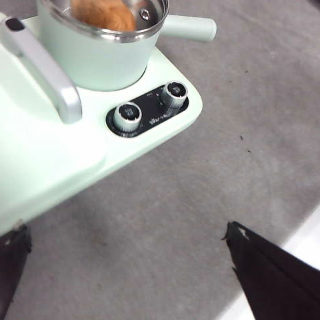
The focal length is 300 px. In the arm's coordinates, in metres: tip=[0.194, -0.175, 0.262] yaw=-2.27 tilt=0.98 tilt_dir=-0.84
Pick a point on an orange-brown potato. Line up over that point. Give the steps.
Orange-brown potato: pixel (105, 14)
Where the gripper would land: (84, 319)
Offset right in the image: about -0.012 m (as if seen from straight overhead; perspective puts the point's pixel right of the landing spot)
Offset up in the image: about 0.297 m
Image right, in the arm's axes = (cos(yaw), sin(yaw)) = (cos(-2.27), sin(-2.27)) = (-0.644, -0.765)
Image up, in the arm's axes = (-sin(yaw), cos(yaw)) = (0.765, -0.644)
Move = offset right * image right + offset up * image up = -0.012 * (-0.644, -0.765) + 0.297 * (0.765, -0.644) = (0.235, -0.182) m
New position = tip + move = (0.194, -0.175) + (0.235, -0.182) = (0.429, -0.357) m
Distance to move = sqrt(0.235^2 + (-0.182)^2) = 0.297 m
Already lined up (within 0.02 m)? 0.297 >= 0.02, so no
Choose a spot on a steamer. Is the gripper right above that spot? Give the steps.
Steamer: pixel (98, 60)
Where the gripper would land: (84, 319)
Offset right in the image: about -0.014 m (as if seen from straight overhead; perspective puts the point's pixel right of the landing spot)
Offset up in the image: about 0.251 m
Image right, in the arm's axes = (cos(yaw), sin(yaw)) = (cos(-2.27), sin(-2.27)) = (-0.644, -0.765)
Image up, in the arm's axes = (-sin(yaw), cos(yaw)) = (0.765, -0.644)
Move = offset right * image right + offset up * image up = -0.014 * (-0.644, -0.765) + 0.251 * (0.765, -0.644) = (0.201, -0.151) m
New position = tip + move = (0.194, -0.175) + (0.201, -0.151) = (0.395, -0.326) m
Distance to move = sqrt(0.201^2 + (-0.151)^2) = 0.251 m
Lined up (within 0.02 m)? 0.251 >= 0.02, so no
